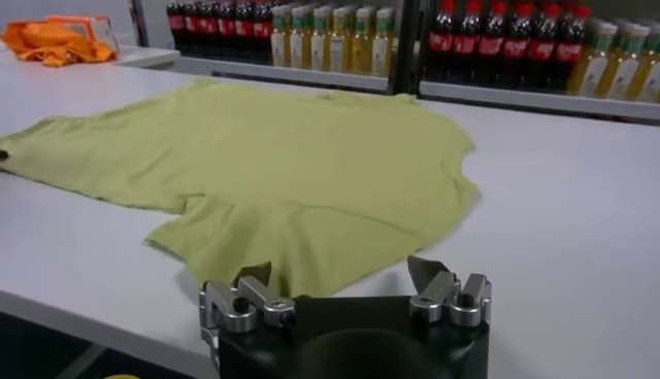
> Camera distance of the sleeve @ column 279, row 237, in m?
Roughly 0.26 m from the viewpoint.
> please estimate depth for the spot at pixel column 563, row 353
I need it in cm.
20 cm, roughly.
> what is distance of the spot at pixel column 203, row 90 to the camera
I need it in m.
Around 0.64 m.
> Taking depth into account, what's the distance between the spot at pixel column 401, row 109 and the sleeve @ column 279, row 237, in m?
Straight line: 0.39 m.
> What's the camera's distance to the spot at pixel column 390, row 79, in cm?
Roughly 104 cm.
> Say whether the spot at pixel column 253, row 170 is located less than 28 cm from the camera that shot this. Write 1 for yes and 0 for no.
0
